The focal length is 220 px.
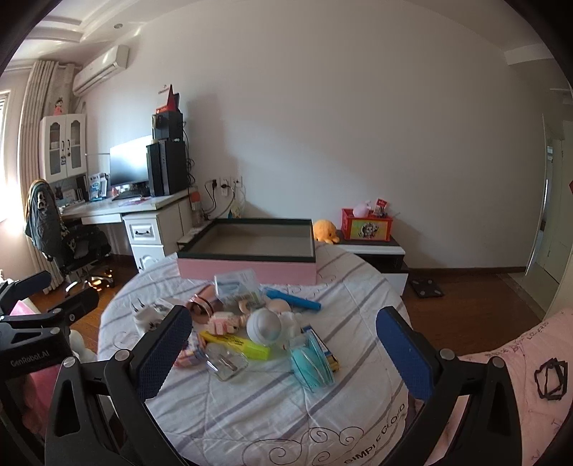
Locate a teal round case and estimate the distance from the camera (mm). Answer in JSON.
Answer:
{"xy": [310, 362], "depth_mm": 211}

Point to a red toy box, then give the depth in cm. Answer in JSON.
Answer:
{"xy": [365, 225], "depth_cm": 137.8}

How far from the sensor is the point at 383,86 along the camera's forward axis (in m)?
1.19

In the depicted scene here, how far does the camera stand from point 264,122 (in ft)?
4.52

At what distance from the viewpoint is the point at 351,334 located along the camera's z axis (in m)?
0.29

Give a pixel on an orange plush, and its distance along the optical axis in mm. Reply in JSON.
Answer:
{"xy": [325, 231], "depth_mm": 1333}

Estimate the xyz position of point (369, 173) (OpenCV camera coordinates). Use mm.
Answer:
(629, -522, 1447)

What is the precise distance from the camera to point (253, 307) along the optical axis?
0.31 m

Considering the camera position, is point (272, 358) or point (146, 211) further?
point (146, 211)

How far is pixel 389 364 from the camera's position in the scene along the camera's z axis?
229 millimetres

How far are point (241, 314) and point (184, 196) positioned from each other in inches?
52.47

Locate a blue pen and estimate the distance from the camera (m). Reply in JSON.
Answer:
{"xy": [294, 300], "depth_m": 0.346}

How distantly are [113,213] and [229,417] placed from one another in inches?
58.37

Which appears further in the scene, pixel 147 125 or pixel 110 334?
pixel 147 125

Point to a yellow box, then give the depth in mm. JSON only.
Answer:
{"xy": [235, 346], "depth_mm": 261}

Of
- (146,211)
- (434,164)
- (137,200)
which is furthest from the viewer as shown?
(434,164)

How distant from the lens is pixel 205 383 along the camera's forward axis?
212mm

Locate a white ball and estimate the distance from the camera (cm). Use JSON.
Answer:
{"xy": [264, 324], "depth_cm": 25.5}

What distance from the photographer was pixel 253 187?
5.122 feet

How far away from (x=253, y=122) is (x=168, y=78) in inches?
35.83

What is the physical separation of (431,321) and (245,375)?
1.47 m

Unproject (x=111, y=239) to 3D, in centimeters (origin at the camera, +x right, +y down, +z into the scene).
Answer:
(-192.1, -6.5, 193.9)

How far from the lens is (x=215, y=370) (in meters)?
0.22
